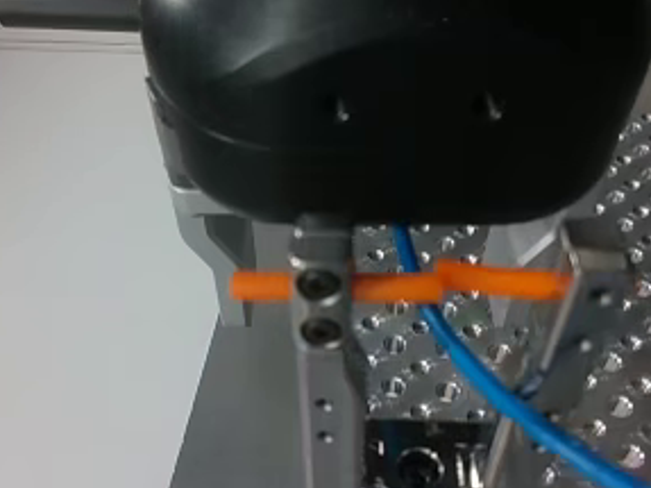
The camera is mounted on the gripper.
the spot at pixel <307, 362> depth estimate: 73 mm
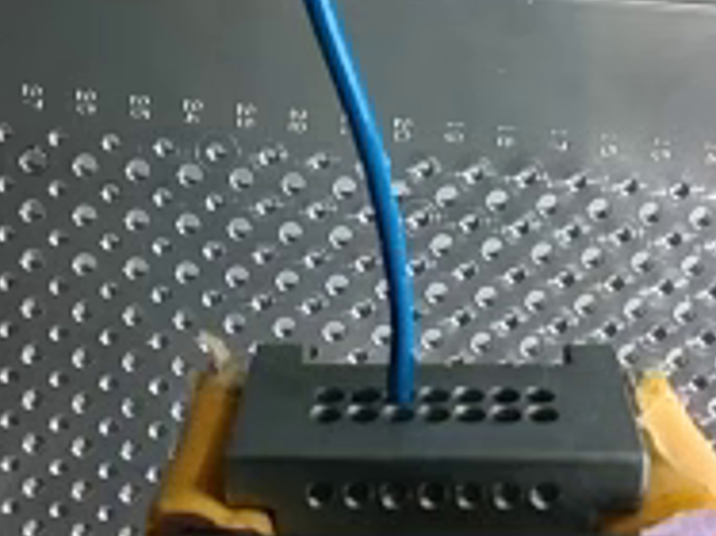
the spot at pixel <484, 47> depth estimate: 426 mm
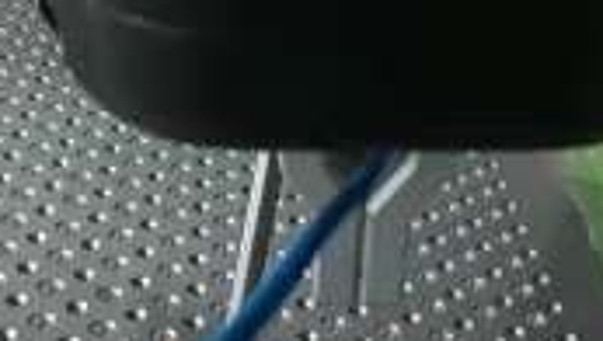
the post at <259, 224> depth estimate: 283 mm
